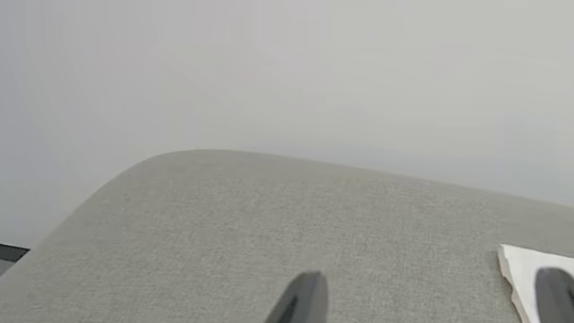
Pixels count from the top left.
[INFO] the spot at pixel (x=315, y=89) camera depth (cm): 64
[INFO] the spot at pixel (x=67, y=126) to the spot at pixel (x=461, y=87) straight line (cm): 49
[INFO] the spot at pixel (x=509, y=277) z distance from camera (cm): 34
